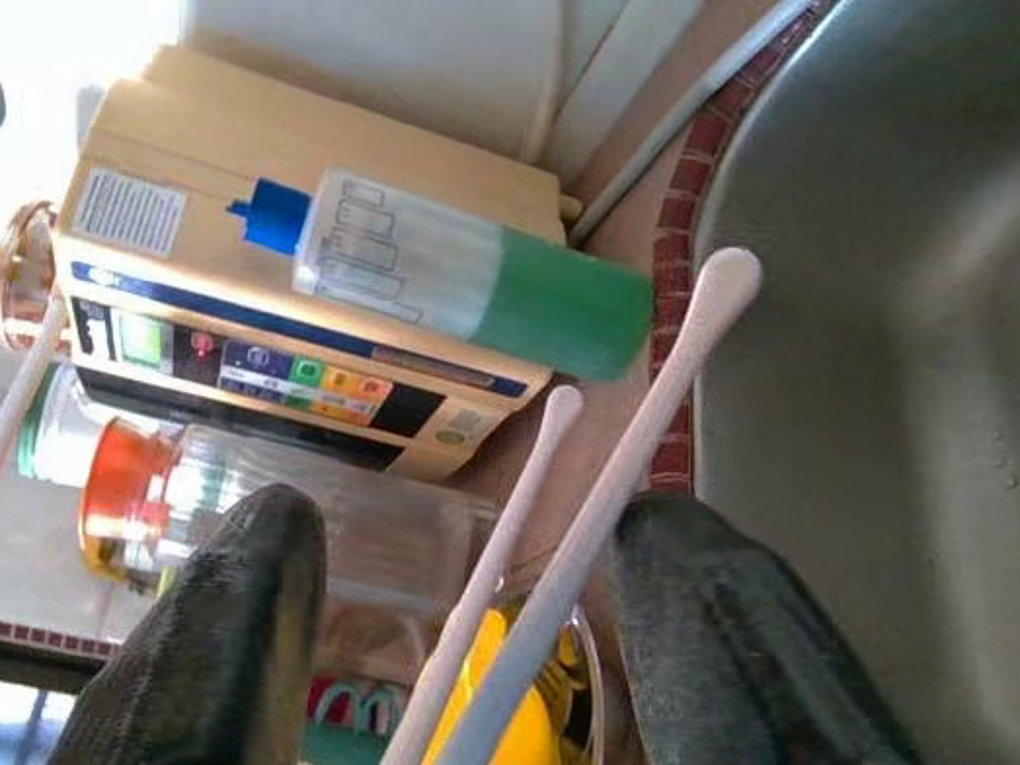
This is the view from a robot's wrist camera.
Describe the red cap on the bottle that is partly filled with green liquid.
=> The cap on that bottle is blue, not red.
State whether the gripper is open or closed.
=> The gripper is open, with its dark fingers spread apart.
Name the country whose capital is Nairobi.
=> Kenya
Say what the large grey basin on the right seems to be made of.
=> Stainless steel
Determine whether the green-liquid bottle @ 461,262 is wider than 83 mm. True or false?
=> False
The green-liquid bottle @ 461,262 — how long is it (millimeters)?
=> 193 mm
